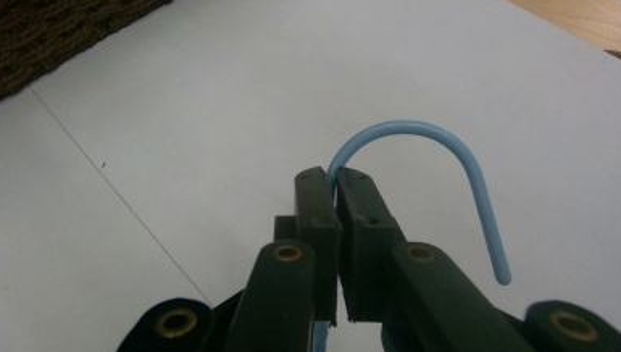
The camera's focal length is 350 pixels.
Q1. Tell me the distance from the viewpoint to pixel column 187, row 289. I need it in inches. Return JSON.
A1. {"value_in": 6.9}

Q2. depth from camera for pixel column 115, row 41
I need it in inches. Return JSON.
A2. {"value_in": 9.7}

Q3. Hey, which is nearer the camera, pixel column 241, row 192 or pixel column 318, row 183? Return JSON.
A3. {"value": "pixel column 318, row 183"}

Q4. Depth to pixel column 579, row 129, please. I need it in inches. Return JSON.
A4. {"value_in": 8.8}

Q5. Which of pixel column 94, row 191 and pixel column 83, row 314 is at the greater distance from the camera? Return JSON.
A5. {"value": "pixel column 94, row 191"}

